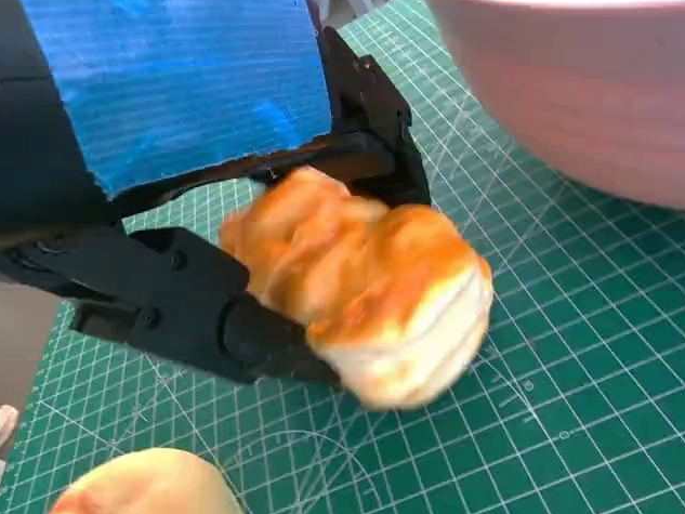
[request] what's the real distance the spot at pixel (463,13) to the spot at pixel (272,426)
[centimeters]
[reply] 14.1 centimeters or so.
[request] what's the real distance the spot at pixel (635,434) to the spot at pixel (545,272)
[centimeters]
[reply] 5.7 centimeters or so.
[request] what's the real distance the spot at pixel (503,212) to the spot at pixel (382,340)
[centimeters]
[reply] 9.4 centimeters or so.
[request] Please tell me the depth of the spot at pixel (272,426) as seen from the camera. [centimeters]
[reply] Roughly 15.1 centimeters.
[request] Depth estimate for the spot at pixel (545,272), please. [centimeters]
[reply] Its depth is about 15.0 centimeters.
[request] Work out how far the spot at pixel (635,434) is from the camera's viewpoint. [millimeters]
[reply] Looks like 111 millimeters.
